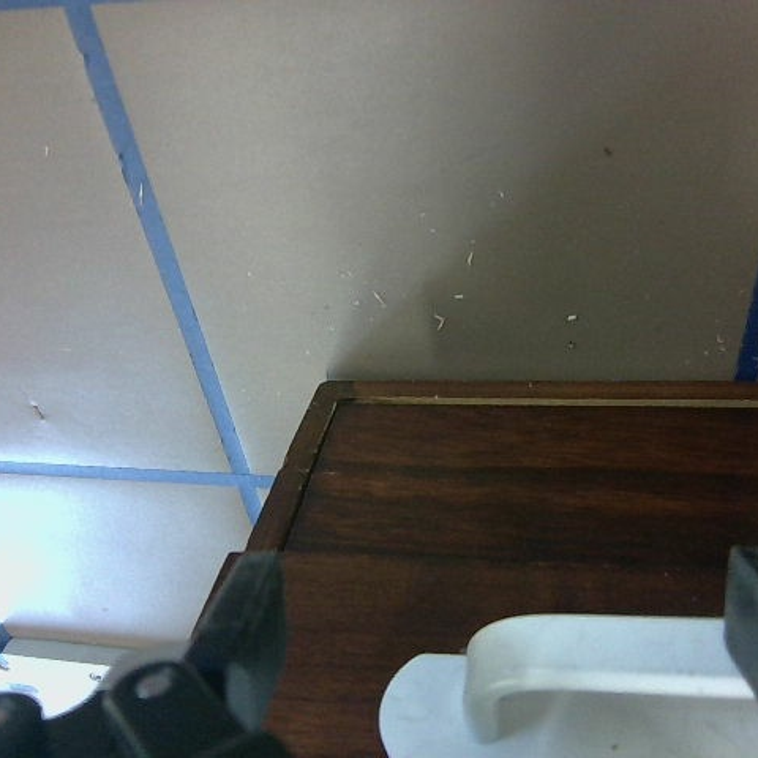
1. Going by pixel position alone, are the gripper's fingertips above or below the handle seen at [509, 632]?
Above.
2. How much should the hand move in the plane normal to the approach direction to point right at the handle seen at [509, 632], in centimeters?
Right: 0.2 cm; down: 2.5 cm.
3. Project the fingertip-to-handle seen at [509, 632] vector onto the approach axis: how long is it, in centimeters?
1.2 cm.
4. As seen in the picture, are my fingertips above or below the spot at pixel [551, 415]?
Below.
